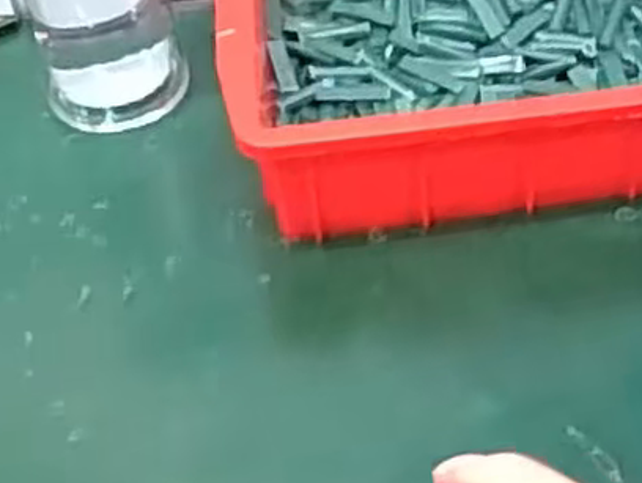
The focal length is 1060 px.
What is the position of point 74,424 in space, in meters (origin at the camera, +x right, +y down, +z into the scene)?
(-0.093, 0.069, 0.435)

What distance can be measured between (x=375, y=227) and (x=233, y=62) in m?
0.096

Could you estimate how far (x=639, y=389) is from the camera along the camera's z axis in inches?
16.43

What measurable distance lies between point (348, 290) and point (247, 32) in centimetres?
11.9

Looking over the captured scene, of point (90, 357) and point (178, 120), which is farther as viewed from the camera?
point (178, 120)

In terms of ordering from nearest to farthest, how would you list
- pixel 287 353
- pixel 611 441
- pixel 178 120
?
pixel 611 441
pixel 287 353
pixel 178 120

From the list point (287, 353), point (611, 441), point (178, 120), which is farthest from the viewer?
point (178, 120)

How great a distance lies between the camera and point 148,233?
488 mm

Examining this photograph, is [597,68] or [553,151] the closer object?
[553,151]

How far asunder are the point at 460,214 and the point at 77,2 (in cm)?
19.8

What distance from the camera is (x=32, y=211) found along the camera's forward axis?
19.79 inches

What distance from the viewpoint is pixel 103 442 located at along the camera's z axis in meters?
0.431

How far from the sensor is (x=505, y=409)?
0.419m

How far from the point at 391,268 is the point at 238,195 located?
8.1 centimetres

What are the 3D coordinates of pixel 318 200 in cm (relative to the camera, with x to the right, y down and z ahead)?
(0.0, -1.8, 45.6)

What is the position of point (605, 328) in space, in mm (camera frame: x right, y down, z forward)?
(117, 36, 432)

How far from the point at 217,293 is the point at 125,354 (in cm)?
4.5

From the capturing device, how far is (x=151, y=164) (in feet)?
1.678

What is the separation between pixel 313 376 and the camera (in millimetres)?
445

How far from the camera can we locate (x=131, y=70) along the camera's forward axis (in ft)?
1.736

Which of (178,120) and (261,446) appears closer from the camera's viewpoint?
(261,446)

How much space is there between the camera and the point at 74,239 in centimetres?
49.0

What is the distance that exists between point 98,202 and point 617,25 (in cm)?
26.2
